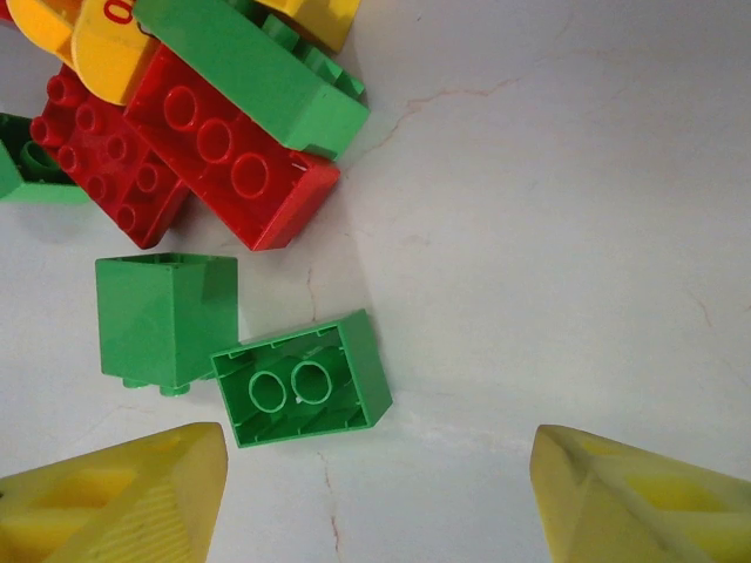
Estimate how far the long green brick seen at [293, 90] sits to the left or right of the gripper tips. Measure in centimetres. Tell me briefly.
Answer: 2.2 centimeters left.
Quick one: depth of the partly hidden green brick seen at [32, 178]? Measure in centimetres. Tell me briefly.
Answer: About 16.3 centimeters from the camera.
How far must the end effector move forward until its tips are level with the long green brick seen at [293, 90]? Measure in centimetres. Tell me briefly.
Answer: The long green brick seen at [293, 90]: 5.4 centimeters.
lateral delta fingertips to the partly hidden green brick seen at [32, 178]
Measure in centimetres. Tell me briefly.
Answer: Probably 12.4 centimeters left.
Is it an upward or downward move in the gripper's image to point at the partly hidden green brick seen at [32, 178]? Tell me briefly.
Answer: Camera frame says up.
